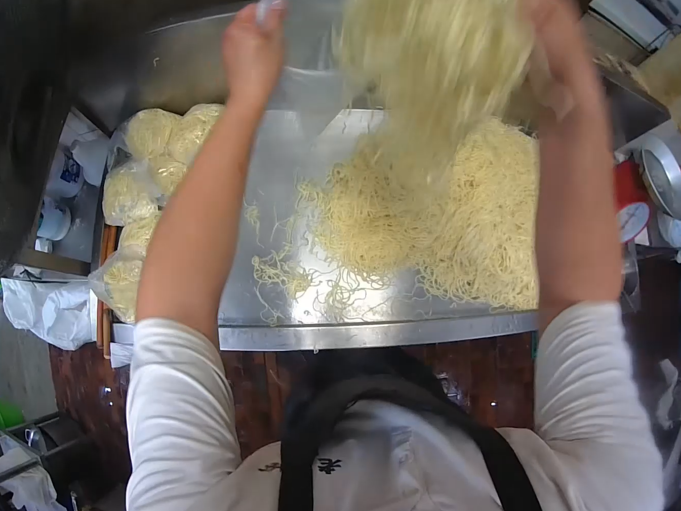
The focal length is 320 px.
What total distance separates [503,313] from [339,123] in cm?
65.5

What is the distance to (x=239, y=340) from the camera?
25.80 inches

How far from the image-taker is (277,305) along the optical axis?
70.1 cm

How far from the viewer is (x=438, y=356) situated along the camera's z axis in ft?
4.92

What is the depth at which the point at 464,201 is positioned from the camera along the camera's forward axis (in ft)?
2.17

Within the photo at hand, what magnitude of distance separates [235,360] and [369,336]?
100.5cm

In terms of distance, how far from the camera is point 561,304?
0.890 ft

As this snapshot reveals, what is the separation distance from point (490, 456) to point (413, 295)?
1.706ft

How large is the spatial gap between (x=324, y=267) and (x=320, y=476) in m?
0.53

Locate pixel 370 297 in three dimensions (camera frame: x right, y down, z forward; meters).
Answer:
(0.067, 0.096, 0.715)

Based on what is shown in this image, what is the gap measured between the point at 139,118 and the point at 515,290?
1.04 m

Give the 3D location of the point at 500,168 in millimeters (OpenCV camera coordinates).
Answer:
(374, -209, 659)

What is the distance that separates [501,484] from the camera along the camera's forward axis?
0.546 ft

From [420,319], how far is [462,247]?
0.632ft

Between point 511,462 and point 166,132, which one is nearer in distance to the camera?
point 511,462

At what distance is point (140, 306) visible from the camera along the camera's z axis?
265 mm

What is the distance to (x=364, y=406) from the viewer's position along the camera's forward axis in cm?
33.7

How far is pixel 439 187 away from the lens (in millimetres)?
623

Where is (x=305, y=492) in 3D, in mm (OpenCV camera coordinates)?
(-31, 184, 196)

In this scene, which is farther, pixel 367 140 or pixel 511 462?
pixel 367 140
